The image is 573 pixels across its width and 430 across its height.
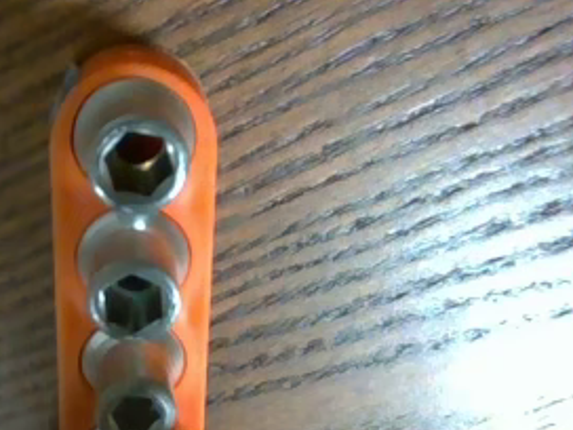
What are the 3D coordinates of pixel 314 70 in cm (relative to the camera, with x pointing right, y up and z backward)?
(0.3, 1.6, -7.8)

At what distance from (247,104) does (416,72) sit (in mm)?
19

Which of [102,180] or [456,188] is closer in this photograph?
[102,180]

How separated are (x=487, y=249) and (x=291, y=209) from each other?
25 mm

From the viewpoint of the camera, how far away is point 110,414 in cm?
7.0

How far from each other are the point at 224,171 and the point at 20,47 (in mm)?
27

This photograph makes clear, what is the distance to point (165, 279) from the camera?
67 millimetres

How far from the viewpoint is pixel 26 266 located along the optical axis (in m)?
0.078

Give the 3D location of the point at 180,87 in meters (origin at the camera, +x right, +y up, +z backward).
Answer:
(-0.010, 0.012, -0.065)

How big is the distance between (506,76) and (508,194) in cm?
1.4

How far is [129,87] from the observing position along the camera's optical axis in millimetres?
63

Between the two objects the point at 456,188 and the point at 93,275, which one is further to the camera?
the point at 456,188

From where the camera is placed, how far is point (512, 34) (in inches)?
3.19

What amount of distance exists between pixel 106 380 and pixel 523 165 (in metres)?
0.054

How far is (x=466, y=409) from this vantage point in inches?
3.90

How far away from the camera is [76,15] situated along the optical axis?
0.227ft

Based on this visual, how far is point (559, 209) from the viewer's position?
0.091 m

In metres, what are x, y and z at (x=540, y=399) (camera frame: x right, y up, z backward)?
(0.033, -0.025, -0.101)

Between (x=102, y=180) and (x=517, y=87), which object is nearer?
(x=102, y=180)

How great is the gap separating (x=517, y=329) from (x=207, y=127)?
5.2cm

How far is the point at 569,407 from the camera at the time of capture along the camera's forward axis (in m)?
0.103
